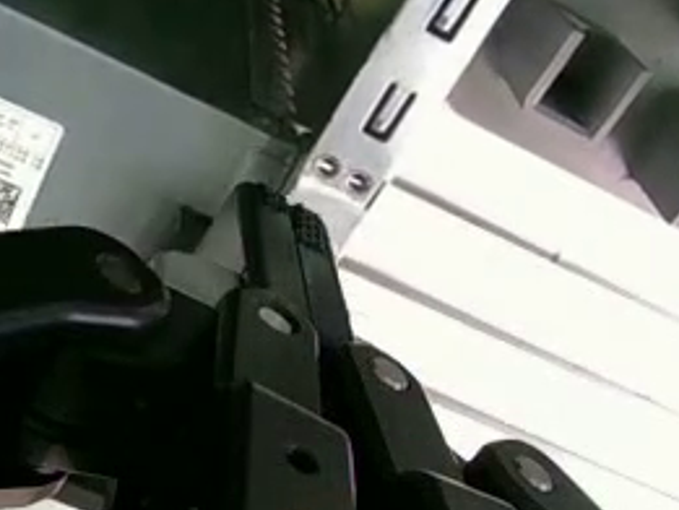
**Question:** Would the spot at pixel [558, 97] be farther from the viewpoint than the spot at pixel [448, 503]?
**Answer:** Yes

**Question:** dist the spot at pixel [448, 503] to the spot at pixel [342, 331]?
**Answer:** 4.1 centimeters

**Question:** please estimate depth for the spot at pixel [342, 331]
**Answer:** 13.6 centimeters

**Question:** Tell me by how much the spot at pixel [625, 61] is farther from the camera than the spot at pixel [89, 420].
**Answer:** 23.7 centimeters

**Question:** Depth estimate for the spot at pixel [326, 402], please.
**Answer:** 12.3 centimeters

**Question:** Depth of the spot at pixel [435, 339] from the viewer?
**Answer:** 43.6 centimeters

